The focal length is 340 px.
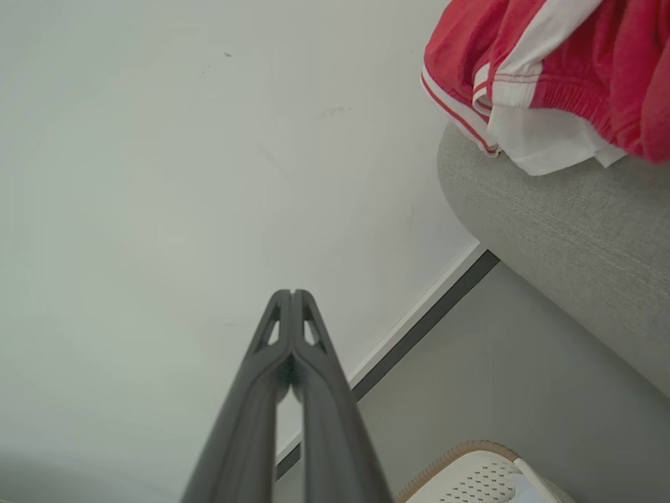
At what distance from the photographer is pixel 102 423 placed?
0.700m

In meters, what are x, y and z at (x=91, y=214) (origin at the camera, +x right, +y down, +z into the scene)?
(-0.400, -0.062, 0.515)

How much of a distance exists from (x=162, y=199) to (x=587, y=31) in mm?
533

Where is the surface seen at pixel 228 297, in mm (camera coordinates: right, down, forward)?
(-206, 87, 622)

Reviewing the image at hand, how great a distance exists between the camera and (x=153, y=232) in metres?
0.545

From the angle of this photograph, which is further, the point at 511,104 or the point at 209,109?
the point at 209,109

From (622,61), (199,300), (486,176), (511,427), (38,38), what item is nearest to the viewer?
(622,61)

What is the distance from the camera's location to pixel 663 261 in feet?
0.619

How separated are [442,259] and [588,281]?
1.419ft

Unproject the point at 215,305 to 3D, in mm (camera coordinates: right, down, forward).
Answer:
(-234, 104, 624)

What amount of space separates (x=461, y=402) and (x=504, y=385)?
0.268ft

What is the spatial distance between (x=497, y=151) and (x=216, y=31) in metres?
0.389

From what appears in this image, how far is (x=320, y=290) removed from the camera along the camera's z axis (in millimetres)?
650

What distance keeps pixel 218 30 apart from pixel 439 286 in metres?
0.565

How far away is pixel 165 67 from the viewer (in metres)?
0.458

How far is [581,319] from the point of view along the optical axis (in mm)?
293

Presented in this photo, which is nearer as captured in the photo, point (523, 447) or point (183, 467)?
point (523, 447)

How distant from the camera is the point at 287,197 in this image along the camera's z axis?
0.566 m

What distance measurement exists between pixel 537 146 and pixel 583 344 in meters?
0.403

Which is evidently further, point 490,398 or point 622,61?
point 490,398

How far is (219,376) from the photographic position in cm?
69.7

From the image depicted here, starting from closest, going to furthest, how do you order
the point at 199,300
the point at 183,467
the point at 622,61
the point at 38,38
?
the point at 622,61 → the point at 38,38 → the point at 199,300 → the point at 183,467

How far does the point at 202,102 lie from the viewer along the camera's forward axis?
0.484 metres
